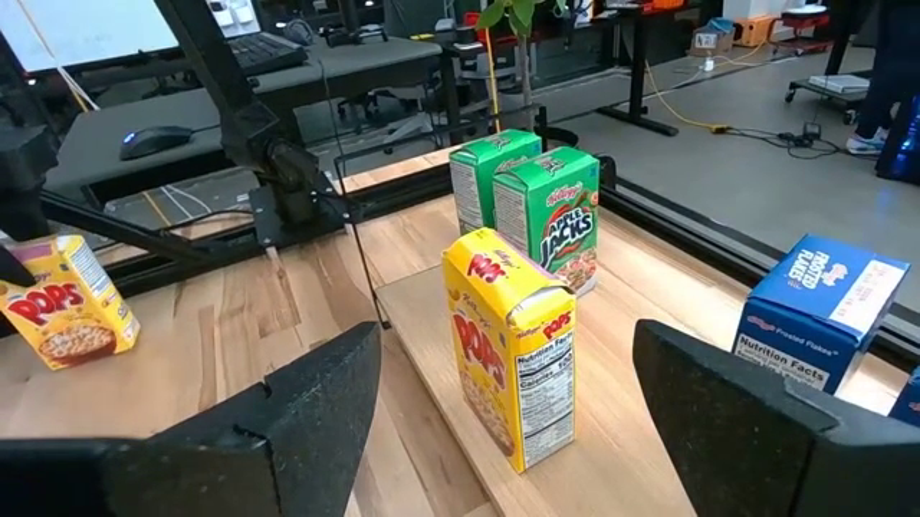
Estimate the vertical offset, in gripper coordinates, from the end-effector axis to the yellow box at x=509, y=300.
Down by 3.9 cm

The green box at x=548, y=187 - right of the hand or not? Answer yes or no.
Yes

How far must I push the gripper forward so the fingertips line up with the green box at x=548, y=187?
23.4 cm

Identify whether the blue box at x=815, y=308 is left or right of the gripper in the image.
Right

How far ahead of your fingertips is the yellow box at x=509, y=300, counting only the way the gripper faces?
10.2 cm

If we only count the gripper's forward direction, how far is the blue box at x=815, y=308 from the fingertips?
7.9 cm

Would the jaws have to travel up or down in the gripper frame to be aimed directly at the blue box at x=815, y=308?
Down

